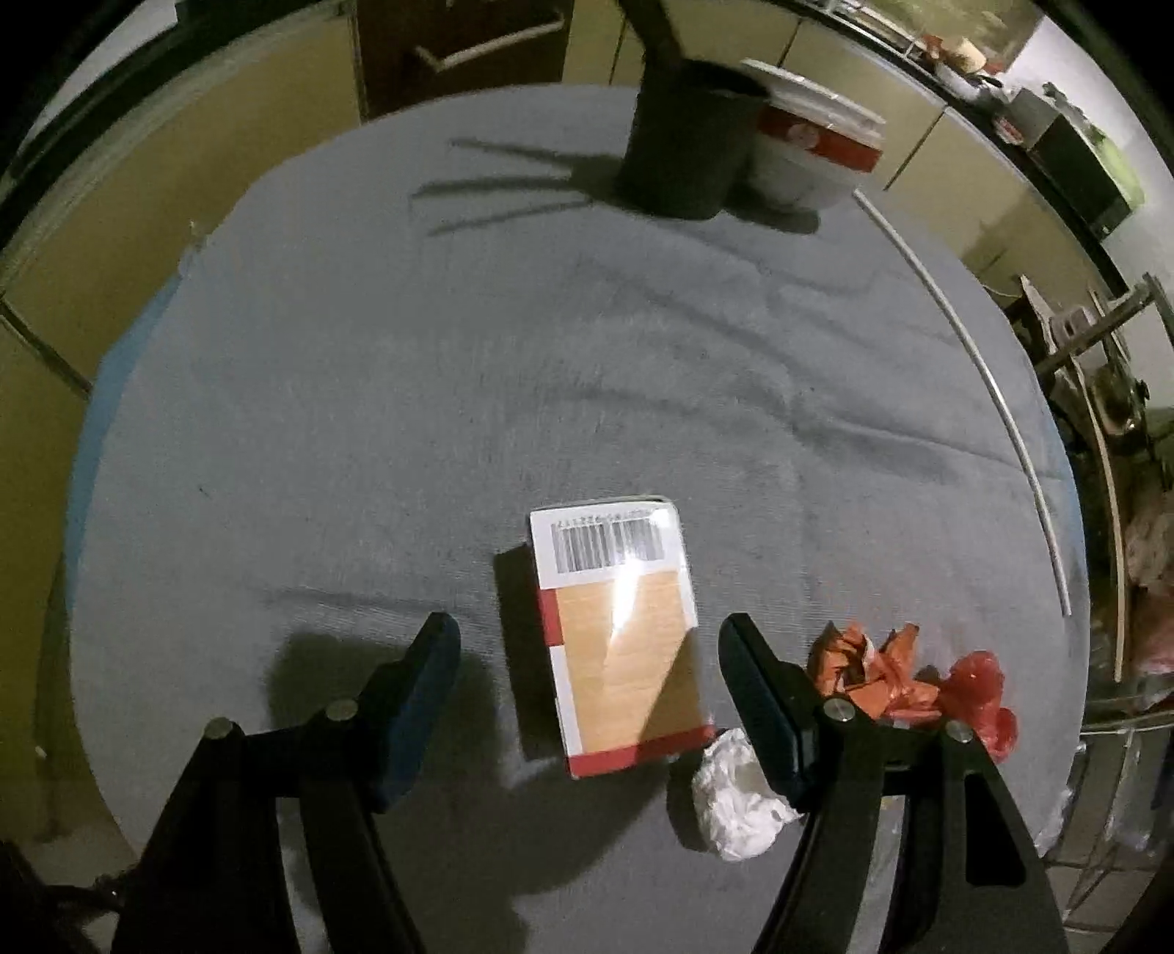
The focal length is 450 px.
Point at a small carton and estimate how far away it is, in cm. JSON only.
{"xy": [621, 635], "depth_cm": 12.5}
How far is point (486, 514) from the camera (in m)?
0.17
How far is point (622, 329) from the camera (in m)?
0.21
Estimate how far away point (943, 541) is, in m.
0.21
